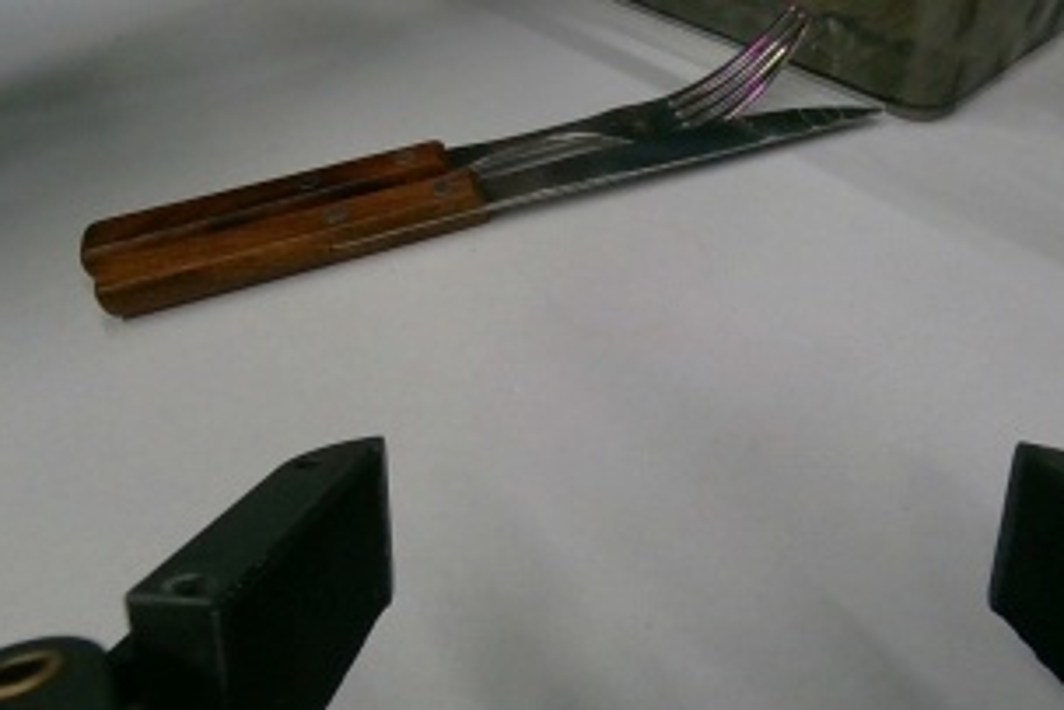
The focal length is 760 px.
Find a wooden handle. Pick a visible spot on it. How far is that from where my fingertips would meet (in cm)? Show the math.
Where the fingertips would meet: at (675, 463), depth ~ 11.2 cm
Wooden handle: at (169, 253), depth ~ 18.9 cm
Ahead = object depth - fingertip depth = 18.9 - 11.2 = 7.7 cm
Right of the fingertips ~ -12.0 cm
Down from the fingertips ~ -4.8 cm
Total distance = sqrt(ahead**2 + right**2 + down**2) = sqrt(7.7**2 + (-12.0)**2 + (-4.8)**2) = 15.0 cm
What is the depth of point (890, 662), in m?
0.115
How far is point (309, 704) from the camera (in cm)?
7.1
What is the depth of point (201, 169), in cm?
23.3
